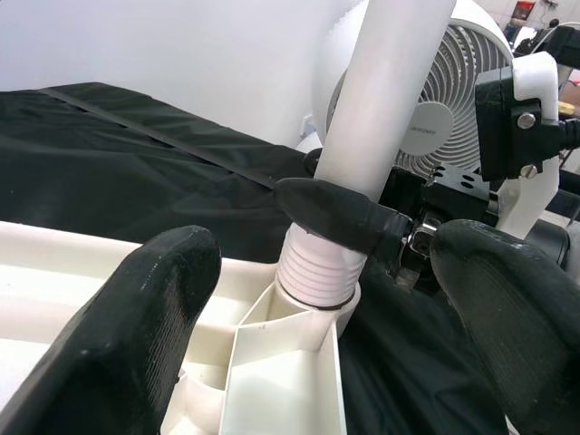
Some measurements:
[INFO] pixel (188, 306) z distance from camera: 81 millimeters.
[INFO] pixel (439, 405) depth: 228 millimeters.
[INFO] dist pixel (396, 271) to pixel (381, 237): 20 millimeters.
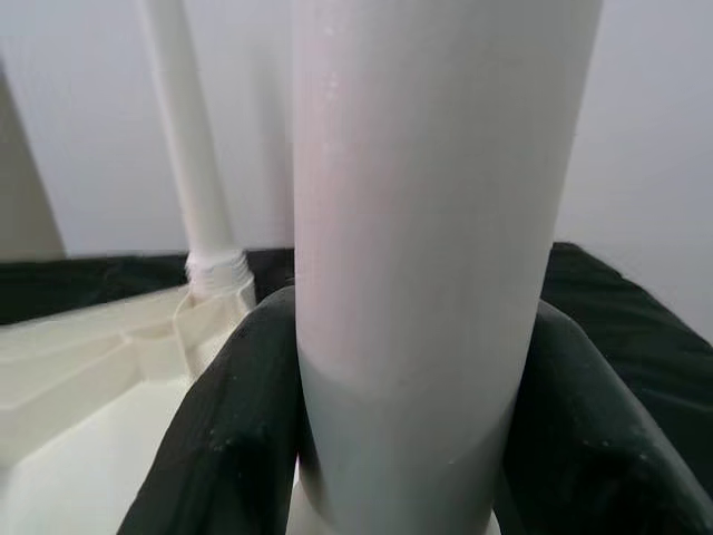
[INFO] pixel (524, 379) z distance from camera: 66 millimeters.
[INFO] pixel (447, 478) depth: 64 millimeters.
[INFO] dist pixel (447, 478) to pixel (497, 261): 32 millimeters.
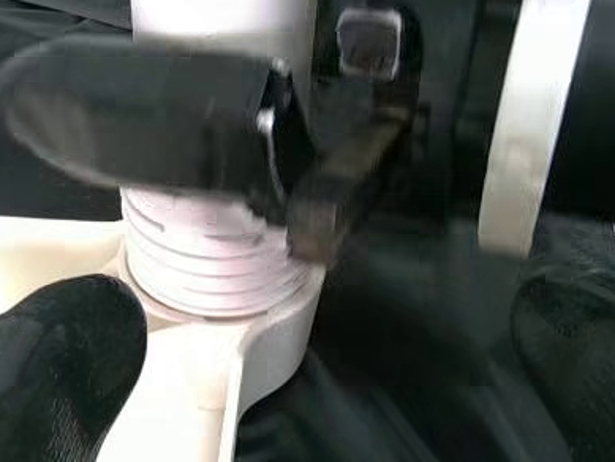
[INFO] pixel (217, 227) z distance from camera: 153 millimeters.
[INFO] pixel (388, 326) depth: 234 millimeters.
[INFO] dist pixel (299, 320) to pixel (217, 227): 50 millimeters.
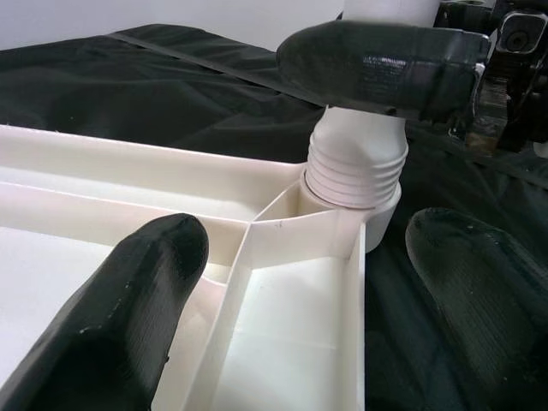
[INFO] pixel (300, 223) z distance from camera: 194 millimeters.
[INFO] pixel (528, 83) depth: 109 millimeters.
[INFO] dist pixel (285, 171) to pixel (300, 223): 45 millimeters.
